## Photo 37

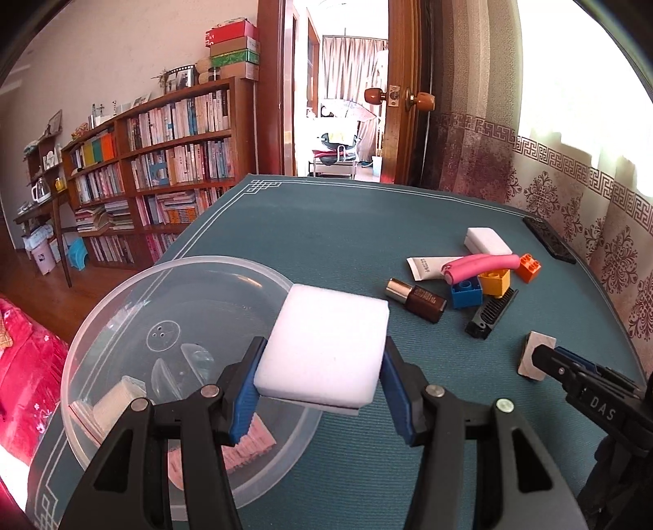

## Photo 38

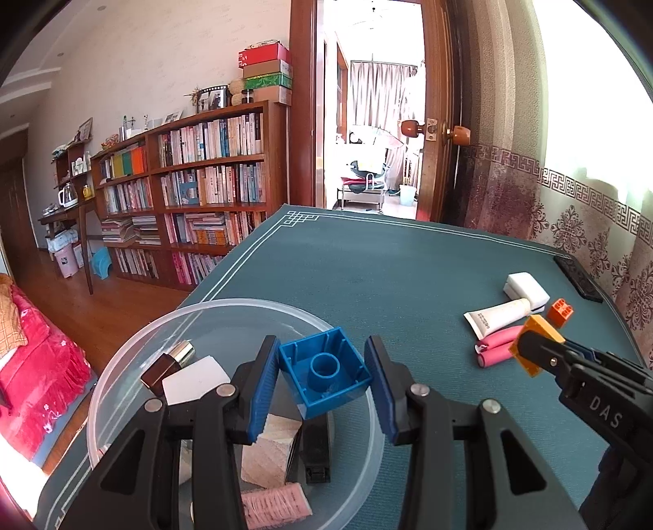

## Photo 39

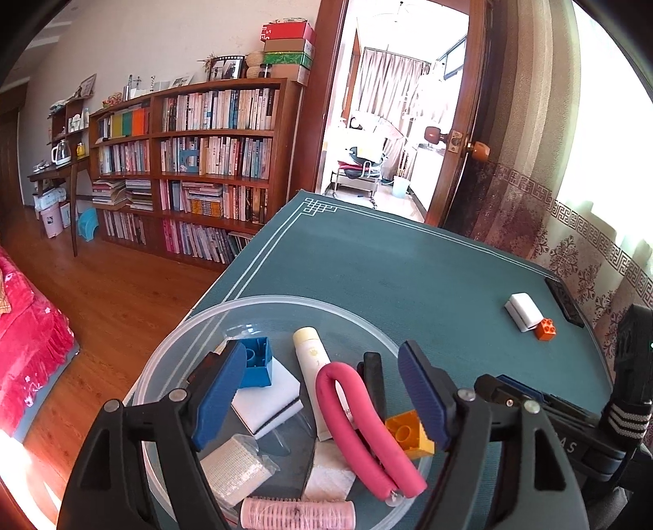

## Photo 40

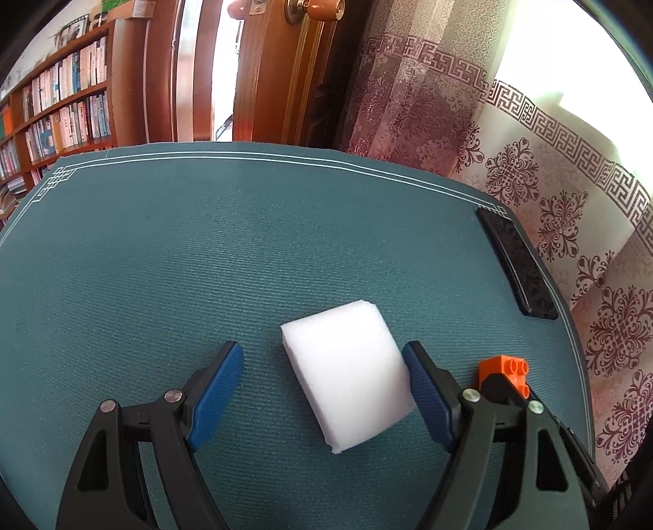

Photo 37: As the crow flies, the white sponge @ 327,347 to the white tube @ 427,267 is 8.0 inches.
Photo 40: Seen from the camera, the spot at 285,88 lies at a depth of 13.6 inches.
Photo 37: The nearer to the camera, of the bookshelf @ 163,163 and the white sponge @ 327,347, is the white sponge.
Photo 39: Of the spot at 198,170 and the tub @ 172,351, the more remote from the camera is the spot at 198,170.
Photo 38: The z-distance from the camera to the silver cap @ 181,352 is 7.8 inches.
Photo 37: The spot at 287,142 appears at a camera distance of 49.9 inches.
